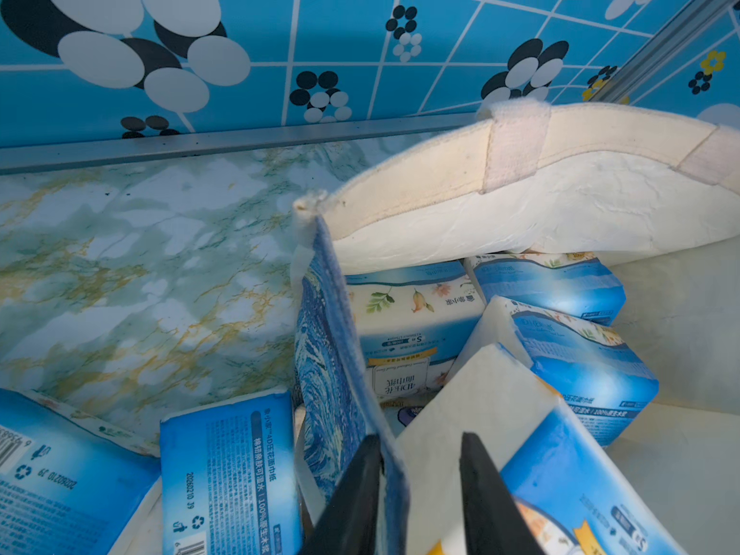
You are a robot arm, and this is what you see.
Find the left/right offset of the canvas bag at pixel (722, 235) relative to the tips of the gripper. 23.6cm right
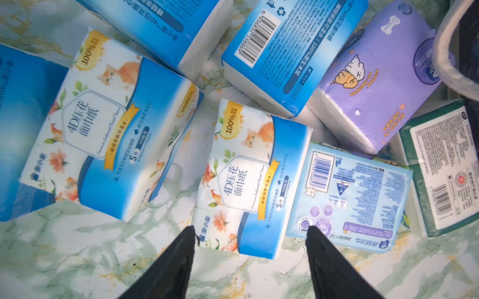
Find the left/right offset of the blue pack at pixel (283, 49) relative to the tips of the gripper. 3.3cm right
